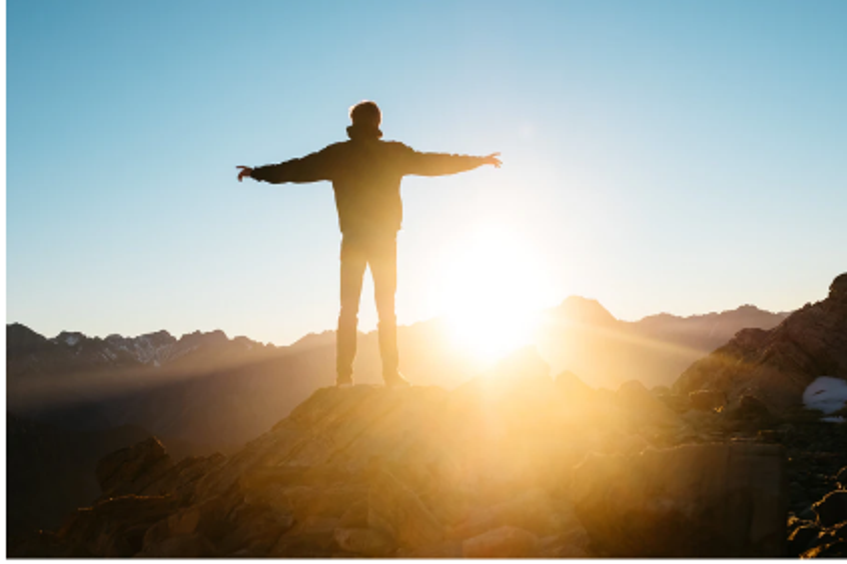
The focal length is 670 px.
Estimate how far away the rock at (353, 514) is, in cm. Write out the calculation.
Opposite edges: (341, 515), (368, 515)
Actual span ~ 29.4 cm
Span in pixels = 368 - 341 = 27 px
Distance = focal length * actual span / span in pixels = 670 * 29.4 / 27 = 729.6 cm
